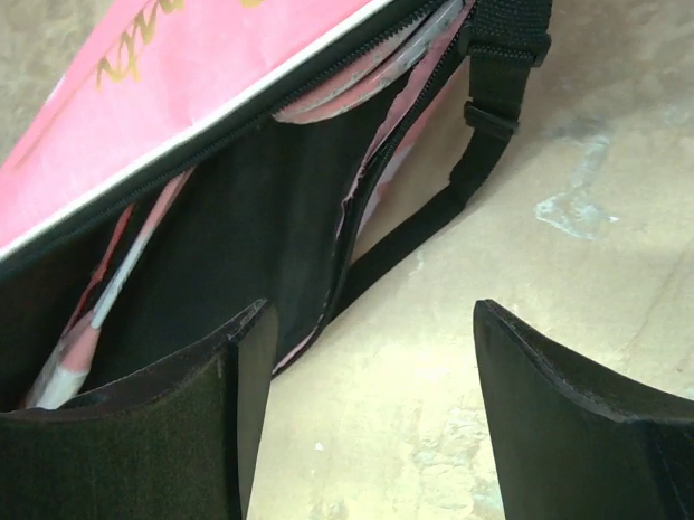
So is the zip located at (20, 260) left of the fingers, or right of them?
Left.

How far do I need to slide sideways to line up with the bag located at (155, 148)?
Left 7.2cm.

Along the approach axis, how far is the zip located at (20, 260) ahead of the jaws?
3.7cm.

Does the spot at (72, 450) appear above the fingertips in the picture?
No.

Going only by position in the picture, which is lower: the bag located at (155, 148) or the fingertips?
The fingertips.

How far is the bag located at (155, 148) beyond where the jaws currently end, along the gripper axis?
4.6cm.

